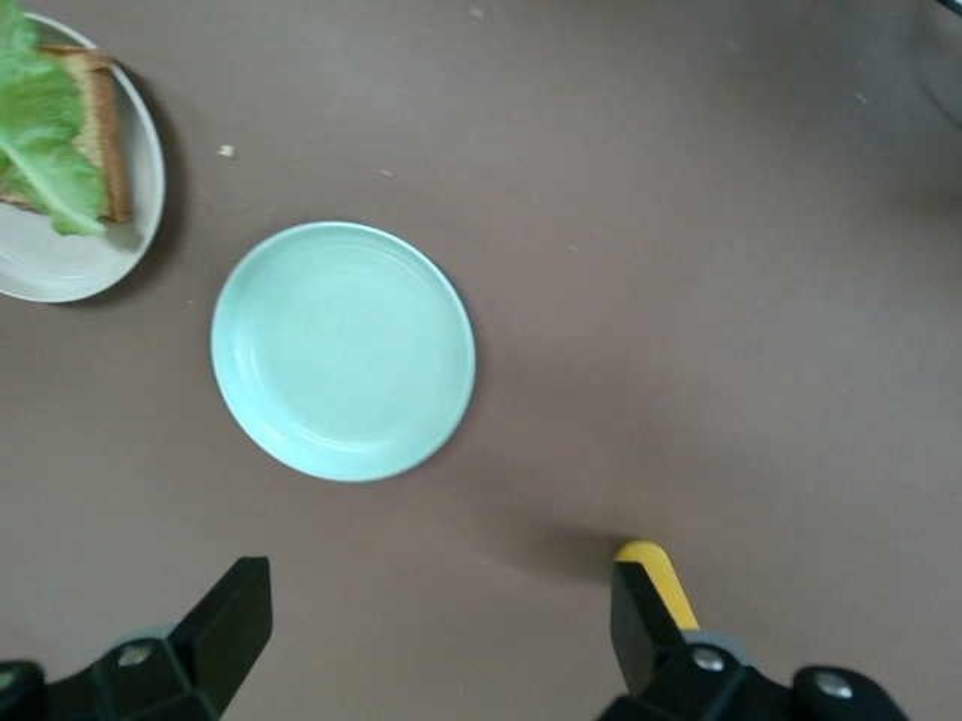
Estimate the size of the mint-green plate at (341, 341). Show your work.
Physical span ≈ 19.9 cm
Opposite edges: (212, 352), (474, 352)
Apparent span = 474 - 212 = 262 px
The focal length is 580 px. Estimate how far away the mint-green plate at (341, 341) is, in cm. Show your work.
Distance from the camera = focal length · physical span / apparent span = 580 · 19.9 / 262 = 44.1 cm
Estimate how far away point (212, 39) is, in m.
0.413
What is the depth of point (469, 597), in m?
0.502
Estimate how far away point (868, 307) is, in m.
0.431
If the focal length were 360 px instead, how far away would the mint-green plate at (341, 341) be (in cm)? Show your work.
Distance from the camera = focal length · physical span / apparent span = 360 · 19.9 / 262 = 27.3 cm
